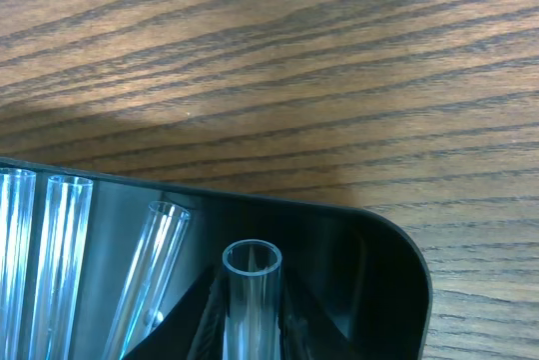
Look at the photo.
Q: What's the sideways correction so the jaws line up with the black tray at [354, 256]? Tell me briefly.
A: About 1.6 in right, I think.
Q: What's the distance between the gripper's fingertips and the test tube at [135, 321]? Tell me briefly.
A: My estimate: 2.9 in.
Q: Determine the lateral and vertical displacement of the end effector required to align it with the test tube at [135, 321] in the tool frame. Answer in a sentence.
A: Go 2.0 in left and 1.9 in down.
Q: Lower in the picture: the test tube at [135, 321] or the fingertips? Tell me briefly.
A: The test tube at [135, 321] is lower in the picture.
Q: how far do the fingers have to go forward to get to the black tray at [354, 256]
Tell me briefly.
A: Close to 1.0 in.
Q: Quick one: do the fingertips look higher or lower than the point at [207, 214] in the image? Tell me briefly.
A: The fingertips are lower in the image.
